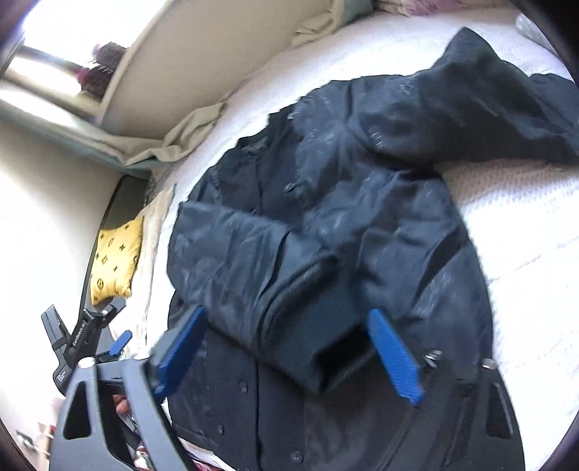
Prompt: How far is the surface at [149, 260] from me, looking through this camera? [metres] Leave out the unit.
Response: 0.677

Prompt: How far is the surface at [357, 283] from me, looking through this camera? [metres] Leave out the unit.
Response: 0.174

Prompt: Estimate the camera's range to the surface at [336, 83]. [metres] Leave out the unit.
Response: 0.267

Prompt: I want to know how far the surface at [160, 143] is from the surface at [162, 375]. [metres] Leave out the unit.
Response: 1.113

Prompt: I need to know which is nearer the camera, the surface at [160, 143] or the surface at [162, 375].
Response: surface at [162, 375]

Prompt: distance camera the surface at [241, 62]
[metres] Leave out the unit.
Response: 0.660

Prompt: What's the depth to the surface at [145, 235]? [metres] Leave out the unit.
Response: 0.766

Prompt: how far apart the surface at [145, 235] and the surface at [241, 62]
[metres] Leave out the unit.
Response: 0.796

